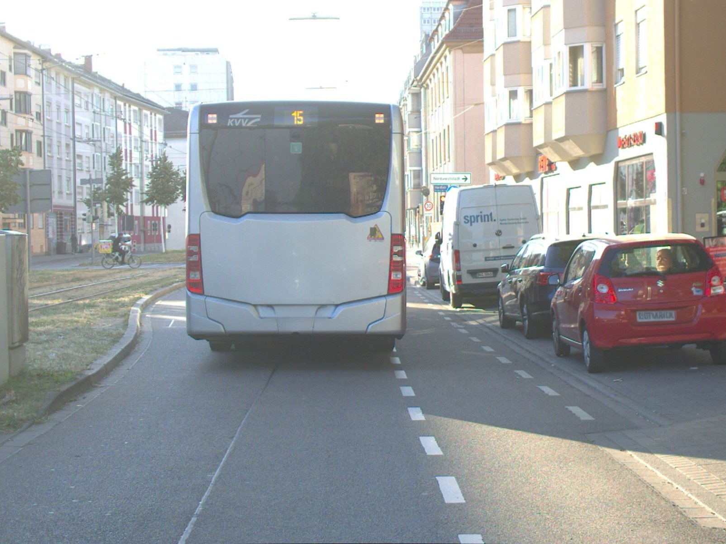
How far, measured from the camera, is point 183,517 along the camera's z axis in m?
8.48

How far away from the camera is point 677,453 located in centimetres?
1087

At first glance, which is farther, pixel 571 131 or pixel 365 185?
pixel 571 131

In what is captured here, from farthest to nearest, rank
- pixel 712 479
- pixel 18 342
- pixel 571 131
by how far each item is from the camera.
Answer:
1. pixel 571 131
2. pixel 18 342
3. pixel 712 479

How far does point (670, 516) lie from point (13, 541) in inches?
139

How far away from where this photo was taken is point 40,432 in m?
11.9

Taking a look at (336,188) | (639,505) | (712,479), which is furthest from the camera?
(336,188)

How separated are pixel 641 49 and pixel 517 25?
16080 mm

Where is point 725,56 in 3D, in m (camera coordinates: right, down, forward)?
(7.97, -4.71, 34.22)

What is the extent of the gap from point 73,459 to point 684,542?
177 inches

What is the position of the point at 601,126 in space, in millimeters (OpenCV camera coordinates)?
(6265, -3814, 40877)

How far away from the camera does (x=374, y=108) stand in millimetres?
17378

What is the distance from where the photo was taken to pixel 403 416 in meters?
13.4

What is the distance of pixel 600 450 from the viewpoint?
11.2 meters

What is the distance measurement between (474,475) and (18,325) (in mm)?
6045

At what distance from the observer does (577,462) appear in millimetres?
10611

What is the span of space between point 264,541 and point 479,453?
3.54m

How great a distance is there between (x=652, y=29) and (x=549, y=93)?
9.69 m

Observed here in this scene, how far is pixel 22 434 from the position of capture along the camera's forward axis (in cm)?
1174

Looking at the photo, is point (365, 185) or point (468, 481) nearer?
point (468, 481)

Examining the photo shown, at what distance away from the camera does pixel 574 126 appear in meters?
42.2

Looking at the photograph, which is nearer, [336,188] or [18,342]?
[18,342]

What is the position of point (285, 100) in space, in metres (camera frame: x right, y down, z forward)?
(-0.87, -1.90, 17.37)
